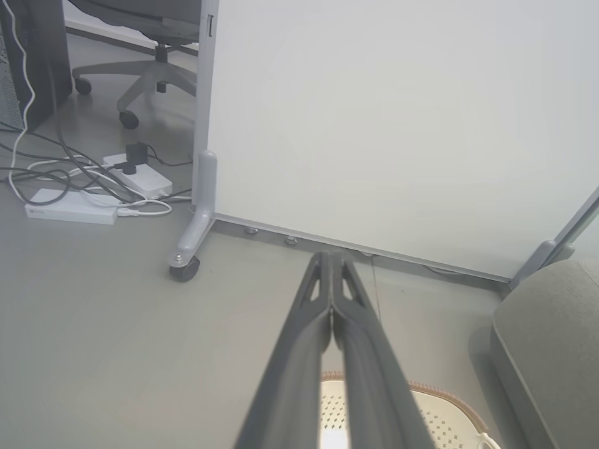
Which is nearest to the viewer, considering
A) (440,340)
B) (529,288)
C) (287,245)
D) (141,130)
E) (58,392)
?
(58,392)

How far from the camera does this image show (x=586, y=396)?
39.2 centimetres

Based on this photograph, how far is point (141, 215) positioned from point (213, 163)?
0.972 ft

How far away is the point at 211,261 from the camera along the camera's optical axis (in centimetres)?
79.8

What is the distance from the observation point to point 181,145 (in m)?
1.320

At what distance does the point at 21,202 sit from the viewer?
830 mm

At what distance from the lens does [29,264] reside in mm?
685

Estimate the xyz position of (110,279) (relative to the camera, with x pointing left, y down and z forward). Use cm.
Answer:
(40.4, 12.0, 69.3)

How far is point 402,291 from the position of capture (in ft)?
2.773

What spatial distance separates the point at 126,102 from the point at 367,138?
1.115 m

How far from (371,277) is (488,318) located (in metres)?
0.371

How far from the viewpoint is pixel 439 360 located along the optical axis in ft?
2.204

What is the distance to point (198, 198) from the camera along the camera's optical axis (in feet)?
2.620

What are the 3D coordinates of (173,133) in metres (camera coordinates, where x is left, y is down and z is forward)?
(0.535, -0.393, 1.397)

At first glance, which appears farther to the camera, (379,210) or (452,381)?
(379,210)

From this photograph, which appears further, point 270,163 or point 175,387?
point 270,163

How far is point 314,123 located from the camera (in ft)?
2.204

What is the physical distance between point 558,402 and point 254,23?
85.7 cm

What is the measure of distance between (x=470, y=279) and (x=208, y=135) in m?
0.902

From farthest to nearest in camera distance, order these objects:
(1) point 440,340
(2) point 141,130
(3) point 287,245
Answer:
(2) point 141,130, (3) point 287,245, (1) point 440,340

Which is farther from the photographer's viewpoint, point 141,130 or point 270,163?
point 141,130

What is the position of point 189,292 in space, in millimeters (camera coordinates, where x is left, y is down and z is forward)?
(243, 153, 707)

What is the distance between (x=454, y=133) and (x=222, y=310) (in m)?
0.651
